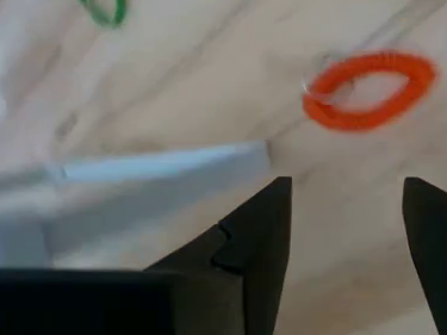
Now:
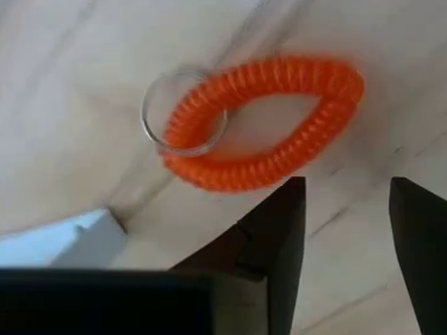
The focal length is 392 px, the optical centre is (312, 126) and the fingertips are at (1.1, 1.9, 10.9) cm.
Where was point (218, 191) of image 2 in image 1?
[333, 129]
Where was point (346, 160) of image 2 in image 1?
[414, 123]
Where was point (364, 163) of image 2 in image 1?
[425, 127]
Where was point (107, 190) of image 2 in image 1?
[265, 119]
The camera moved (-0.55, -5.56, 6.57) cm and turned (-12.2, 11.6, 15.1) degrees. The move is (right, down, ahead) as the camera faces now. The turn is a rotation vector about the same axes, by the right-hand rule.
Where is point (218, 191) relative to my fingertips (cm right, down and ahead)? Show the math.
In image 1: (333, 129)
Lens distortion: small
Without the rotation = (333, 129) rotated by (12.2, -11.6, -15.1) degrees = (242, 50)
Disparity in y = 50 - 191 = -141 px
Pixels from centre = 50 - 126 = -76 px
Depth = (focal length * move down - pixels from centre * move ahead) / disparity = (392 * (-5.56) - (-76) * 6.57) / (-141) = (-2179.52 - (-499.32)) / (-141) = -1680.2 / (-141) = 11.9 cm
Right of the camera = (x - centre x) * depth / focal length = (218 - 312) * 11.9 / 392 = -2.9 cm
Down from the camera = (y - centre y) * depth / focal length = (191 - 126) * 11.9 / 392 = 2.0 cm
From the fingertips = (right, down, depth) - fingertips = (-2.9, 2.0, 11.9) - (1.1, 1.9, 10.9) = (-4.0, 0.1, 1.0) cm
Between the fingers? maybe
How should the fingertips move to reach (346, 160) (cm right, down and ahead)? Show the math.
In image 1: (414, 123)
Lens distortion: small
Without the rotation = (414, 123) rotated by (12.2, -11.6, -15.1) degrees = (320, 24)
Disparity in y = 24 - 160 = -136 px
Pixels from centre = 24 - 126 = -102 px
Depth = (focal length * move down - pixels from centre * move ahead) / disparity = (392 * (-5.56) - (-102) * 6.57) / (-136) = (-2179.52 - (-670.14)) / (-136) = -1509.38 / (-136) = 11.1 cm
Right of the camera = (x - centre x) * depth / focal length = (346 - 312) * 11.1 / 392 = 1.0 cm
Down from the camera = (y - centre y) * depth / focal length = (160 - 126) * 11.1 / 392 = 1.0 cm
From the fingertips = (right, down, depth) - fingertips = (1.0, 1.0, 11.1) - (1.1, 1.9, 10.9) = (-0.1, -0.9, 0.2) cm
Between the fingers? yes
